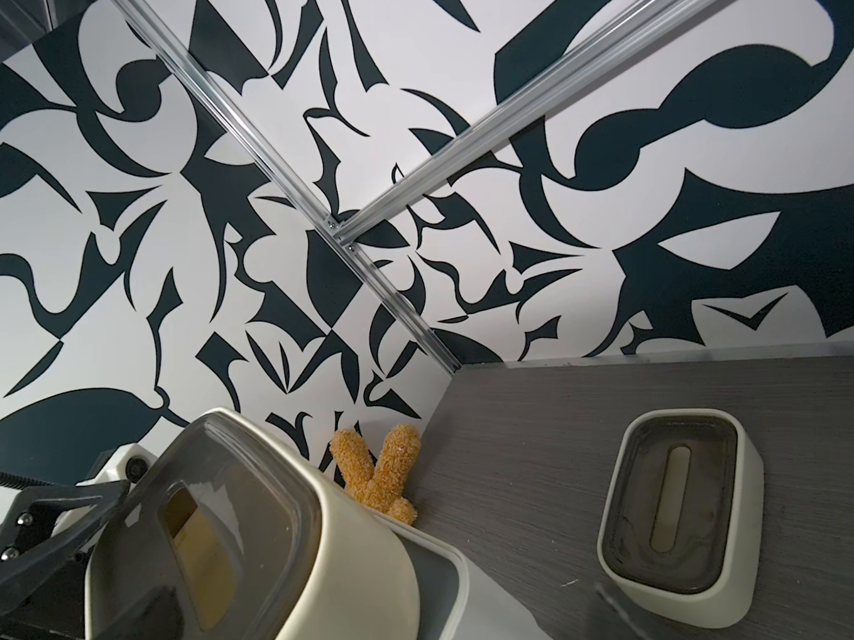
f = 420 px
Prompt: If the camera's near clipping plane were pushed steadily outward, which of the brown plush bunny or the dark lid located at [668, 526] would get clipped first?
Response: the dark lid

Prompt: If the lens is focused on the dark lid, should I tell the photographer to turn the focus nearer or farther to sharpen the brown plush bunny?
Response: farther

Prompt: If this photo were flipped top-to-bottom, which side of the dark lid would the brown plush bunny be on: left or right?
Response: left

Prompt: Which half, bottom or top, does the dark lid occupy after the frame is given a three-quarter turn anticlockwise?
Response: bottom

